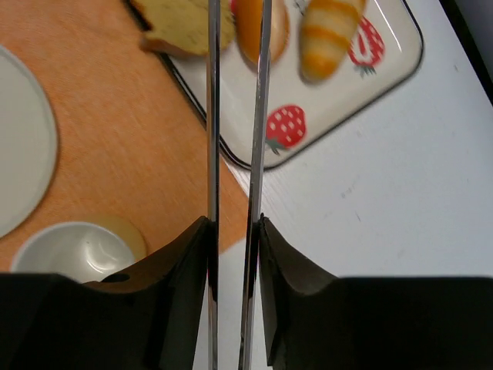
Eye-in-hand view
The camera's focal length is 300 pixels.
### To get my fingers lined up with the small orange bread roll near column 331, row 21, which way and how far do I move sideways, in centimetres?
Right: 8.9 centimetres

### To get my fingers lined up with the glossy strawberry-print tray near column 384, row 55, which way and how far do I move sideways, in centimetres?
Right: 16.5 centimetres

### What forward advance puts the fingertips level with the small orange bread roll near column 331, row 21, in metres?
0.238 metres

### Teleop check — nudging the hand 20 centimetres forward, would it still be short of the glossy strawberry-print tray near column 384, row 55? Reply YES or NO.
YES

